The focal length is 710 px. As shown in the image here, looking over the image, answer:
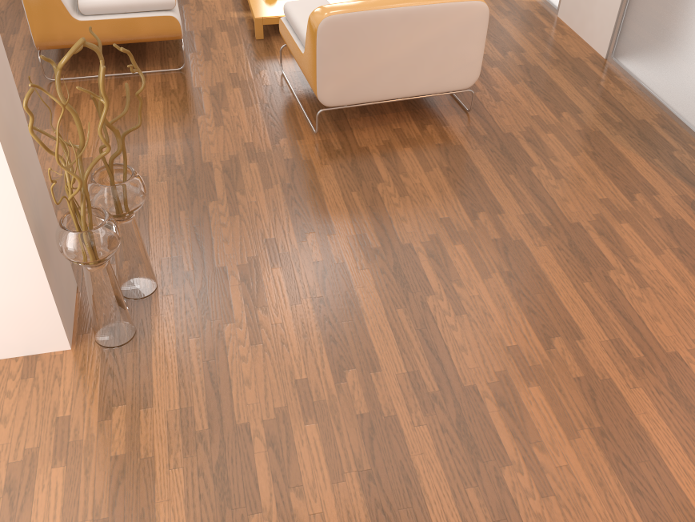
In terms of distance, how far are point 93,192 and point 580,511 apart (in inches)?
74.5

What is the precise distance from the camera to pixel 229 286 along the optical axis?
286cm

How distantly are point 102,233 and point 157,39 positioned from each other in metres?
2.25

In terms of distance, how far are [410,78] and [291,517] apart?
236cm

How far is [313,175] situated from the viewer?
347 centimetres

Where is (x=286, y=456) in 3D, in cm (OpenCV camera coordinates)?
(-19, 62, 227)

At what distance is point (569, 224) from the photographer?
10.6 ft

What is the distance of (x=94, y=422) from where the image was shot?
2.35 m

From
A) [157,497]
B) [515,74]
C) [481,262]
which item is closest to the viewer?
[157,497]

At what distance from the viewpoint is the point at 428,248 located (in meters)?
3.07

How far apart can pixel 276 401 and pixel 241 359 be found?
24 centimetres

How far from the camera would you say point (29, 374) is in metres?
2.49

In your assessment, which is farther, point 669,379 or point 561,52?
point 561,52

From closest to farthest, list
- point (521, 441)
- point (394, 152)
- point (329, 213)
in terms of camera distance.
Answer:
point (521, 441) → point (329, 213) → point (394, 152)

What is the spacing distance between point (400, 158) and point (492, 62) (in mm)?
1310

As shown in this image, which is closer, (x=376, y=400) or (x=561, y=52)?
(x=376, y=400)

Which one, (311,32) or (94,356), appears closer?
(94,356)

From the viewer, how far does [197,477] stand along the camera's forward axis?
2.20 metres

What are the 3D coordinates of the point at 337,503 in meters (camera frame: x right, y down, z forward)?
(-0.03, 0.73, 2.15)

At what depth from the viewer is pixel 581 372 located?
8.40 ft

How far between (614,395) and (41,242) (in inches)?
79.6

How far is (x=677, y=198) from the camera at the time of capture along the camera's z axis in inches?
134

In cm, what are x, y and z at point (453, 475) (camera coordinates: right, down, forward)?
(33, 67, 223)
